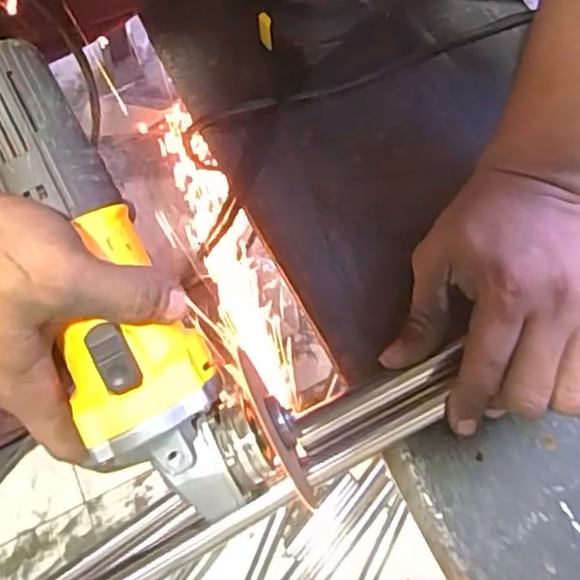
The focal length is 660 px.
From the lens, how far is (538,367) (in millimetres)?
322

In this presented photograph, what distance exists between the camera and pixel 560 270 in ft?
1.072

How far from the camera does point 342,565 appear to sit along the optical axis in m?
0.746

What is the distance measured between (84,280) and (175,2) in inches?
9.70

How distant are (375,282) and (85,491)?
51.8cm

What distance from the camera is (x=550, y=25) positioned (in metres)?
0.312

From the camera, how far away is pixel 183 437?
331 mm

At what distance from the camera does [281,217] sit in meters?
0.421

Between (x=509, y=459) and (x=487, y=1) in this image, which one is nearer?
(x=509, y=459)

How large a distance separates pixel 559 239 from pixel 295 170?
174 millimetres

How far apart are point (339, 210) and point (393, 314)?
7.6 centimetres

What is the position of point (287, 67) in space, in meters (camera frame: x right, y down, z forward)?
(-0.001, -0.150, 0.423)

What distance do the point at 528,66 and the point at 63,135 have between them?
24.5 centimetres

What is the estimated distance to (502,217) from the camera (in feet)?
1.136

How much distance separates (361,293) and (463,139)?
0.125m

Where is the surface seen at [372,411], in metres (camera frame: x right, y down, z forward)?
(0.047, 0.064, 0.383)

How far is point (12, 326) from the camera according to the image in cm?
29.8

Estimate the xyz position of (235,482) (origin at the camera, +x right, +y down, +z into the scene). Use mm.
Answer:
(-25, 88, 341)

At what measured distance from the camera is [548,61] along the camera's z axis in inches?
12.53
